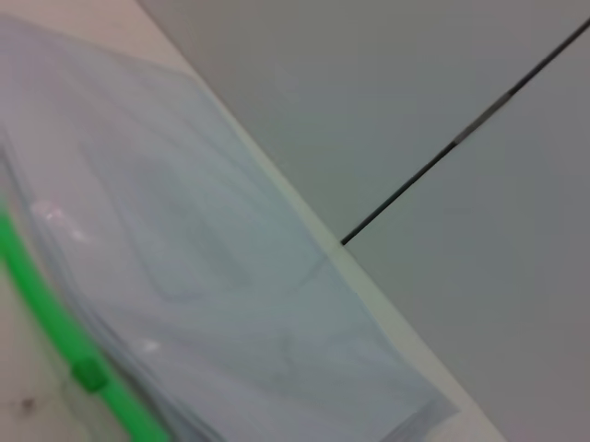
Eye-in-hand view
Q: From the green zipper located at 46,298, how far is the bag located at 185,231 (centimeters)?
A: Approx. 10.5 cm.
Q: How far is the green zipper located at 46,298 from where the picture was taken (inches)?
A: Approx. 8.1 in.
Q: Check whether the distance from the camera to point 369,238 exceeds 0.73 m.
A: No.
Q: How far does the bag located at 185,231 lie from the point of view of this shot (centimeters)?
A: Approx. 30.3 cm.
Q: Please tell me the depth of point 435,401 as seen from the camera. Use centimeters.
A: Approx. 38.2 cm.
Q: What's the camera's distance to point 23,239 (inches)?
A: Approx. 8.6 in.
